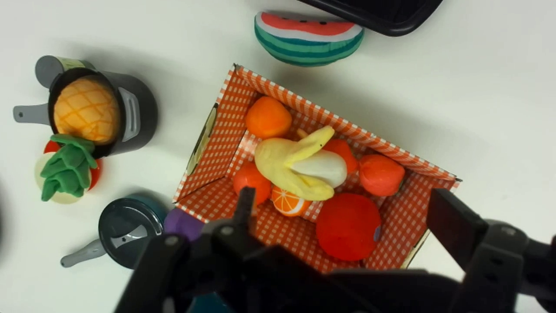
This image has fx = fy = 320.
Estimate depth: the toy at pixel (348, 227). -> Approximately 395 millimetres.
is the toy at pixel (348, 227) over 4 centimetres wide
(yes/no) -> Yes.
